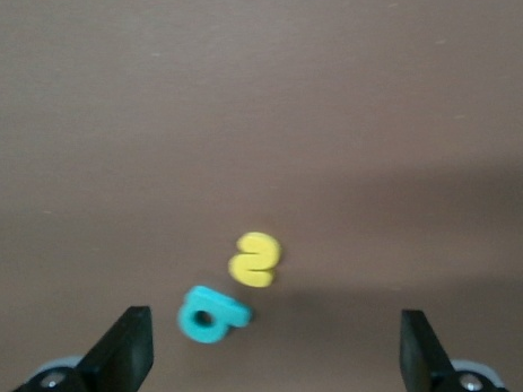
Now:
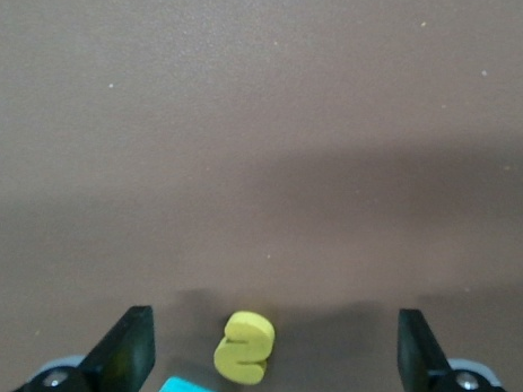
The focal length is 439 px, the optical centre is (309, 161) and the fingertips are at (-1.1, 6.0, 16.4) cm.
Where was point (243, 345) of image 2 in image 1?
[252, 255]
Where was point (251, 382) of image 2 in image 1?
[260, 285]
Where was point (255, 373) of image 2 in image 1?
[264, 277]
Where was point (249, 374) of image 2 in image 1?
[257, 279]
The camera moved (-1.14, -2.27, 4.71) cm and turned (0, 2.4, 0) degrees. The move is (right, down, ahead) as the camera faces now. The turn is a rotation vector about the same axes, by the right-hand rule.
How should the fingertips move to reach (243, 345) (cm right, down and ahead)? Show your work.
In image 1: (252, 255)
Lens distortion: small
Corrected for the turn = (252, 255) rotated by (0, -2.4, 0) degrees = (233, 256)
Disparity in y = 256 - 345 = -89 px
Pixels from centre = 256 - 161 = 95 px
Depth = (focal length * move down - pixels from centre * move ahead) / disparity = (439 * (-2.27) - 95 * 4.71) / (-89) = (-996.53 - 447.45) / (-89) = -1443.98 / (-89) = 16.2 cm
Right of the camera = (x - centre x) * depth / focal length = (243 - 309) * 16.2 / 439 = -2.4 cm
Down from the camera = (y - centre y) * depth / focal length = (345 - 161) * 16.2 / 439 = 6.8 cm
From the fingertips = (right, down, depth) - fingertips = (-2.4, 6.8, 16.2) - (-1.1, 6.0, 16.4) = (-1.3, 0.8, -0.2) cm
Is that point where the fingertips would close? yes
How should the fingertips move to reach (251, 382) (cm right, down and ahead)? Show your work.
In image 1: (260, 285)
Lens distortion: small
Corrected for the turn = (260, 285) rotated by (0, -2.4, 0) degrees = (241, 286)
Disparity in y = 286 - 382 = -96 px
Pixels from centre = 286 - 161 = 125 px
Depth = (focal length * move down - pixels from centre * move ahead) / disparity = (439 * (-2.27) - 125 * 4.71) / (-96) = (-996.53 - 588.75) / (-96) = -1585.28 / (-96) = 16.5 cm
Right of the camera = (x - centre x) * depth / focal length = (251 - 309) * 16.5 / 439 = -2.2 cm
Down from the camera = (y - centre y) * depth / focal length = (382 - 161) * 16.5 / 439 = 8.3 cm
From the fingertips = (right, down, depth) - fingertips = (-2.2, 8.3, 16.5) - (-1.1, 6.0, 16.4) = (-1.1, 2.3, 0.1) cm
Is that point where the fingertips would close? no
